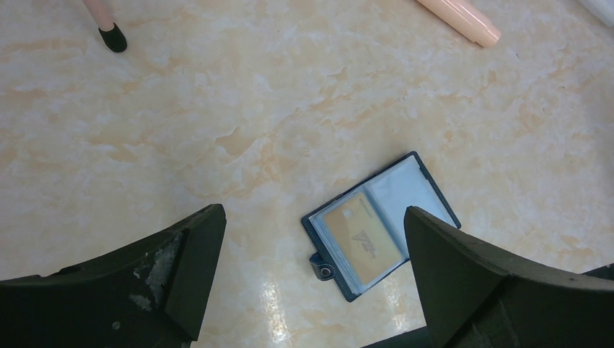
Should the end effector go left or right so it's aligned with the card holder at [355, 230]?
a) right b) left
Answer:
a)
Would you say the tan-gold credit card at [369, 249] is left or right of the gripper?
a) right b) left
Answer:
a)
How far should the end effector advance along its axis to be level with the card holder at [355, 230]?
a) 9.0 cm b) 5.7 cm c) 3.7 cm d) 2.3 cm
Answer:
a)
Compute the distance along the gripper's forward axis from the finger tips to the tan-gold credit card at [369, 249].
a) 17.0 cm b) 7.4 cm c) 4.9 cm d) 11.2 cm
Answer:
b)
